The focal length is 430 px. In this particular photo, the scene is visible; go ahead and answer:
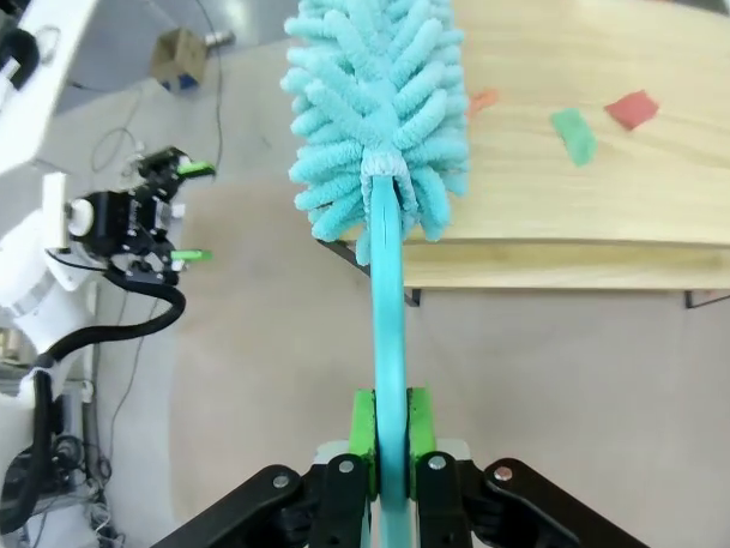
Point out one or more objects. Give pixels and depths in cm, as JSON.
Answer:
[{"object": "teal fluffy duster", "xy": [379, 112], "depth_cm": 12.3}, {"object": "top board", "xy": [607, 172], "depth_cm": 22.2}, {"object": "scraps", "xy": [572, 131], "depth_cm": 23.2}]

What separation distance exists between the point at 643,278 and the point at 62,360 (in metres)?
0.65

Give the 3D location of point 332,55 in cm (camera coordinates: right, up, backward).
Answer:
(-1.0, 7.1, -12.8)

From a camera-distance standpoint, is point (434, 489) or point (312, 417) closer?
point (434, 489)

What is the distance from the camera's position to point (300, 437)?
23.22 inches

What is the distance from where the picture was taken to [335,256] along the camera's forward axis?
0.62 meters

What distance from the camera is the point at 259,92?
178.0 centimetres

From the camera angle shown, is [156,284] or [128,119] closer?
[156,284]

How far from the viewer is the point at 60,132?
7.200 ft

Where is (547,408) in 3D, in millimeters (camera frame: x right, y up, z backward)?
(240, -175, -514)

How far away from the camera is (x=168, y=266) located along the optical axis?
41.7cm

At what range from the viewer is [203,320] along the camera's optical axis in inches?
25.96

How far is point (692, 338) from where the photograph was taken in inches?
18.60

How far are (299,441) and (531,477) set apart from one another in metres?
0.55

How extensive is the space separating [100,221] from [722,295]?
0.80 metres

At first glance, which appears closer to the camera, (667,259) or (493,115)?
(493,115)

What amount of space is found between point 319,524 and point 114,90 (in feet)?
8.98

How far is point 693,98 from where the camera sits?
21.4 centimetres
